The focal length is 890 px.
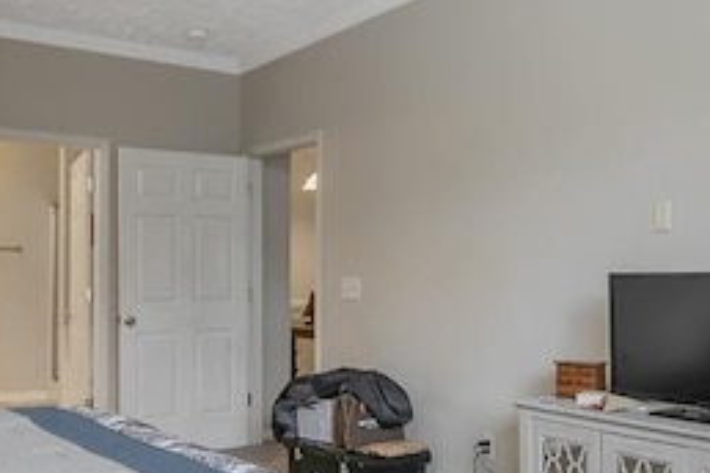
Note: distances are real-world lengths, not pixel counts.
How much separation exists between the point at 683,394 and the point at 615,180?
3.04 ft

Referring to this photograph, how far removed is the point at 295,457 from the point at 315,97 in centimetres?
210

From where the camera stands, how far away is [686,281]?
9.59ft

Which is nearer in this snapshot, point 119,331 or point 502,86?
point 502,86

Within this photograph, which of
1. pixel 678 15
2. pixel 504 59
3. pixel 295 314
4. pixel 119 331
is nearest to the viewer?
pixel 678 15

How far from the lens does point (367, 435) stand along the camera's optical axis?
4.24 meters

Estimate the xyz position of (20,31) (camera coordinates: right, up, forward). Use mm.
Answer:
(-1943, 1184, 5187)

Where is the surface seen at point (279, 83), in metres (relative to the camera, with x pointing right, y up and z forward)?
(-0.48, 0.95, 5.63)

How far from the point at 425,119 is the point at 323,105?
3.09ft

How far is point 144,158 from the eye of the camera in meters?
5.53

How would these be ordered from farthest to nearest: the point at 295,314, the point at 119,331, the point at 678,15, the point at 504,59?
1. the point at 295,314
2. the point at 119,331
3. the point at 504,59
4. the point at 678,15

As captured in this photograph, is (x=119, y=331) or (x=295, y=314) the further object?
(x=295, y=314)

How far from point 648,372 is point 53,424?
1924 millimetres

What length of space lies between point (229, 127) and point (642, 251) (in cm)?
340

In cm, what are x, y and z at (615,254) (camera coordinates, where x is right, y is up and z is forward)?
(100, -7, 345)

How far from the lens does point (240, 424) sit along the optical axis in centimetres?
584

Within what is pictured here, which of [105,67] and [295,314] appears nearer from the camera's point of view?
[105,67]

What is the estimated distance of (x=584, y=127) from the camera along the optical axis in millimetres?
3600

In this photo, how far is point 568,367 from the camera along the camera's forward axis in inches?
134

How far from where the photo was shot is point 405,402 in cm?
431

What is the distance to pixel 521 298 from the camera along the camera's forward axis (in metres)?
3.85

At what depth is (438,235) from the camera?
4.32m

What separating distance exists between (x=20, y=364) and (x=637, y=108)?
246 inches
